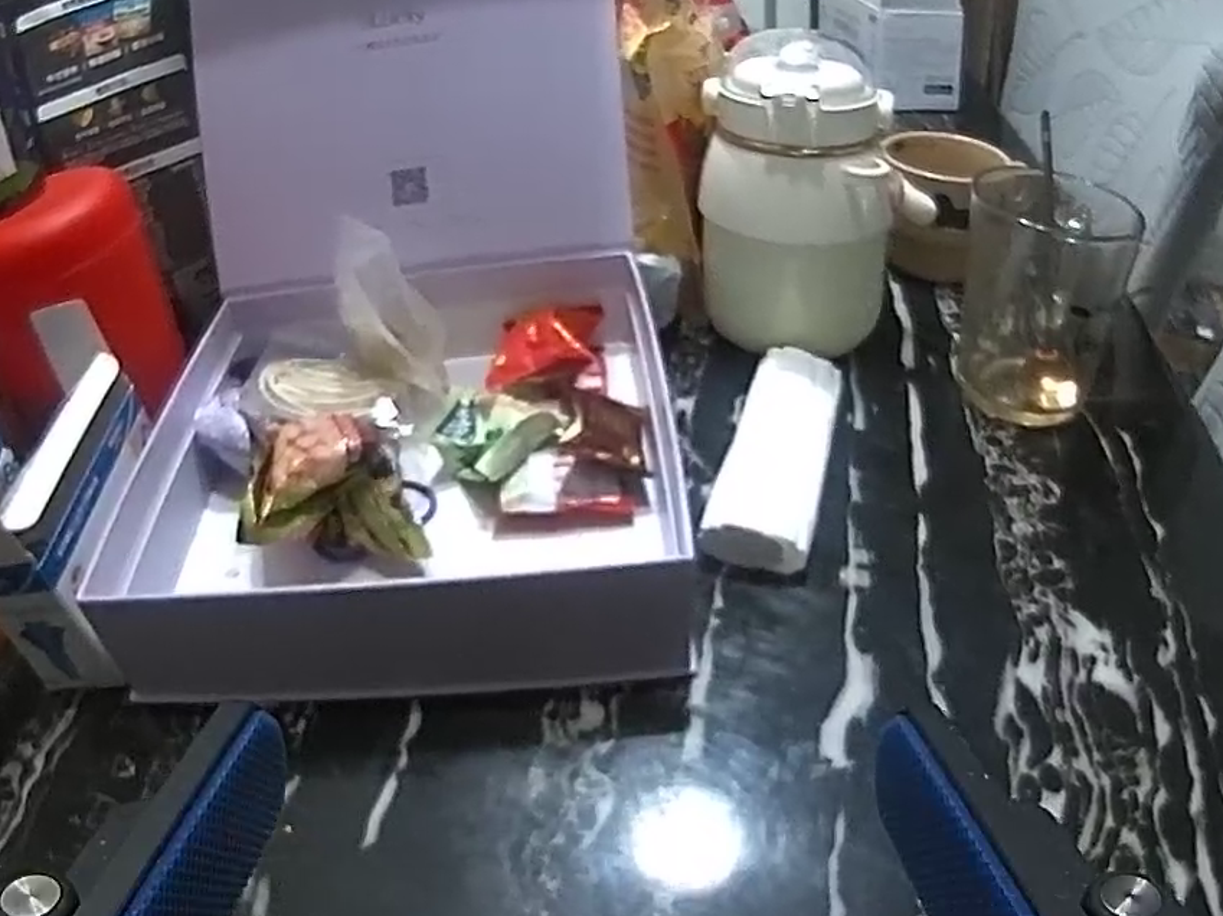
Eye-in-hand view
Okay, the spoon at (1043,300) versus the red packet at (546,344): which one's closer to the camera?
Out of the spoon at (1043,300) and the red packet at (546,344), closest to the camera is the spoon.

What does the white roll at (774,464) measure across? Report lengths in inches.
The width of the white roll at (774,464) is 1.7 in.

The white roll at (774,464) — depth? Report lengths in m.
In this image, the depth of the white roll at (774,464) is roughly 0.365 m.

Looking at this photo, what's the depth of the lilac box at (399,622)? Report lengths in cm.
The lilac box at (399,622) lies at roughly 28.8 cm from the camera.

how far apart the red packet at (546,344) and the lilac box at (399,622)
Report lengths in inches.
distance from the red packet at (546,344) to the lilac box at (399,622) is roughly 7.0 in

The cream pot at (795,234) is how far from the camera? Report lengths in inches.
Seen from the camera, the cream pot at (795,234) lies at a depth of 15.5 in.

